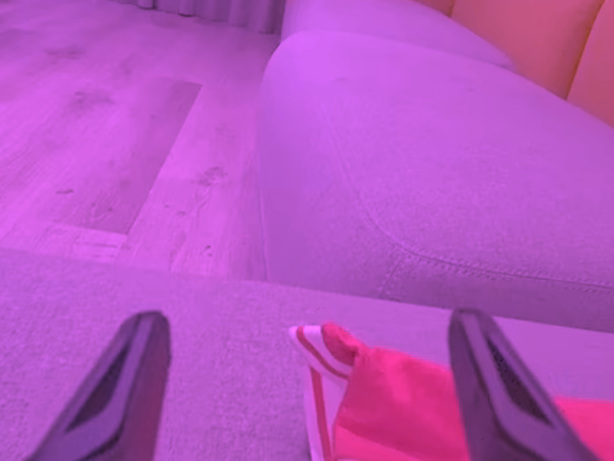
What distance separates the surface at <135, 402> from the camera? 0.09 metres, roughly.
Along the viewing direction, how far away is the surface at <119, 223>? It's about 1.25 metres away.
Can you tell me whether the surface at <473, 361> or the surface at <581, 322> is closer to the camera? Going with the surface at <473, 361>.
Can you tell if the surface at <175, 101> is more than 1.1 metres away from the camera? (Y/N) Y
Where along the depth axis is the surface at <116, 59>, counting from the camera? The camera is 2.38 metres from the surface at <116, 59>.
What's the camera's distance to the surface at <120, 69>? Approximately 2.29 metres.
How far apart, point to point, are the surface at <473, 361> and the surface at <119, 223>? It comes to 1.21 metres.
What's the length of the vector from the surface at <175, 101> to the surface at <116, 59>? 0.45 metres
